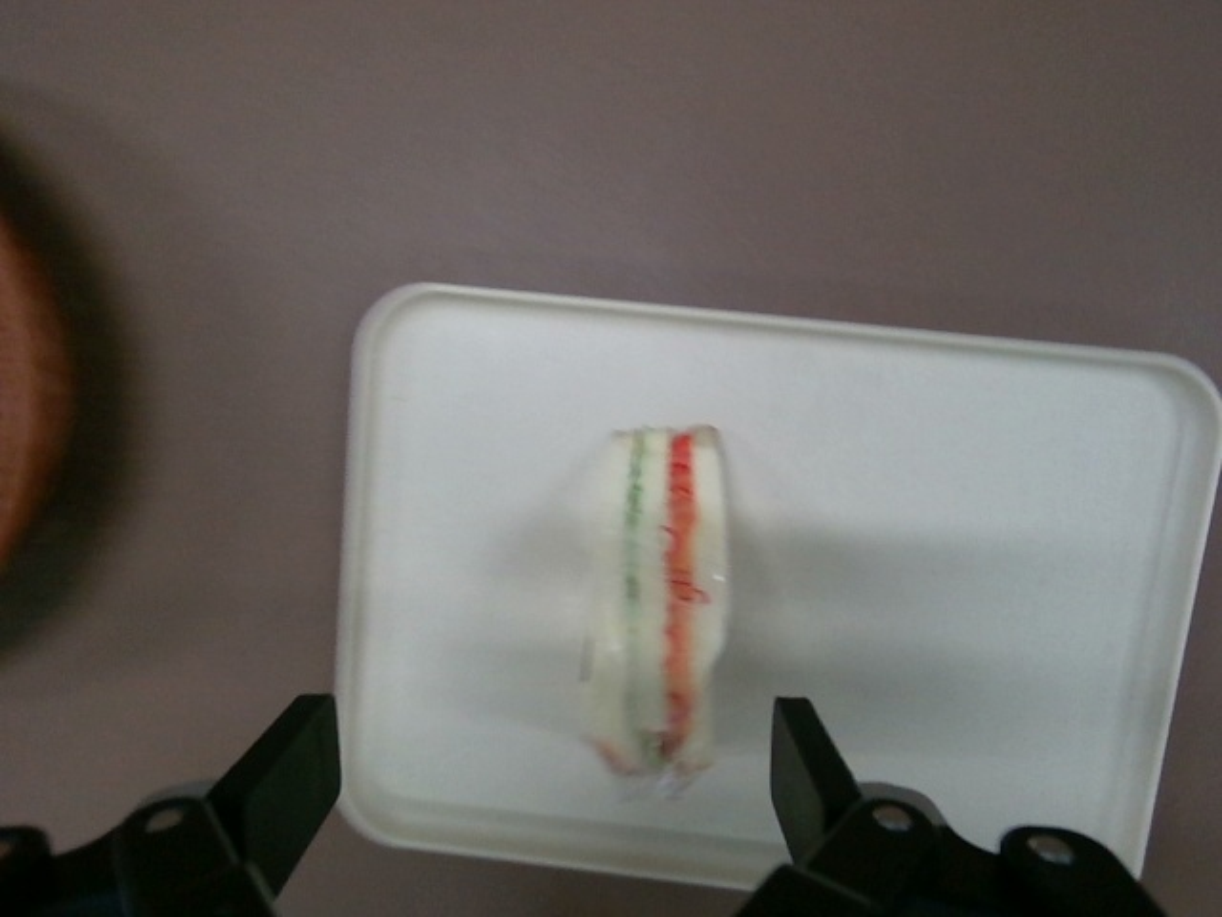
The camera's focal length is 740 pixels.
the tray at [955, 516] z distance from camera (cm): 33.1
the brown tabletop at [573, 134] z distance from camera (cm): 32.5
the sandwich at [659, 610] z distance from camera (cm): 28.6
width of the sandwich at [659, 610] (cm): 5.7
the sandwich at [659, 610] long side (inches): 5.8
